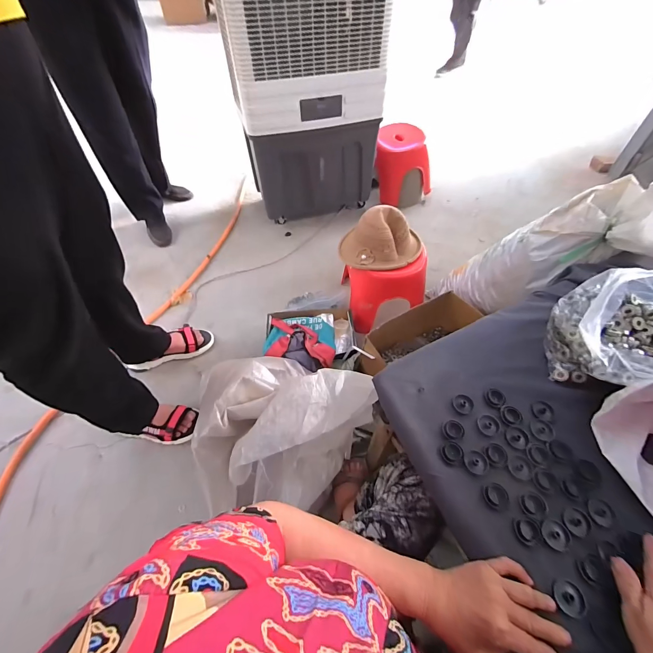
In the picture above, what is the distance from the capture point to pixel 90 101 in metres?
1.210

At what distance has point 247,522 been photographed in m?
0.318

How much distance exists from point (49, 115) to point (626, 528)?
1022mm

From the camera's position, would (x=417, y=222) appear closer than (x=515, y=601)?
No

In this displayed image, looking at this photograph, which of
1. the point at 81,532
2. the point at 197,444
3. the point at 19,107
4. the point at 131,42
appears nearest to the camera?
the point at 19,107

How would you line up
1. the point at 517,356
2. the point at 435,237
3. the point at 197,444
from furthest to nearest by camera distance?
the point at 435,237 → the point at 197,444 → the point at 517,356

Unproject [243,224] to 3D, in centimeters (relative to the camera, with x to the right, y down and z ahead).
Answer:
(-42.4, -51.8, 160.4)

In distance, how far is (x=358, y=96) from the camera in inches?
48.42

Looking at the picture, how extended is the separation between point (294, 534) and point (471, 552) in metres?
0.242

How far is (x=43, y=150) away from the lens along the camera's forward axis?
1.565ft

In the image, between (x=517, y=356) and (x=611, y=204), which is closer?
(x=517, y=356)

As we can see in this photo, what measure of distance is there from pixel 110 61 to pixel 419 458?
5.466ft

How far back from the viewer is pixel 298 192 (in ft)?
4.871

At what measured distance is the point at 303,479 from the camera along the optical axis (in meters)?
0.743

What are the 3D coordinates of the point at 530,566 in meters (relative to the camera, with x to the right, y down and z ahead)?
(0.254, 0.299, 0.394)

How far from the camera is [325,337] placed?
1.059 meters

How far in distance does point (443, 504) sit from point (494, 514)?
0.064 meters

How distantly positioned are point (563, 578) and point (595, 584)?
0.105 ft

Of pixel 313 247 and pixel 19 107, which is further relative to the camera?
pixel 313 247

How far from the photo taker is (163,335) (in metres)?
1.082

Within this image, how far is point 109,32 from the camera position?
112.4 cm

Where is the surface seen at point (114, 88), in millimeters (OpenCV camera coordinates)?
(-824, -925, 1226)

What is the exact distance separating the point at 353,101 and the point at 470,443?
130.9 cm
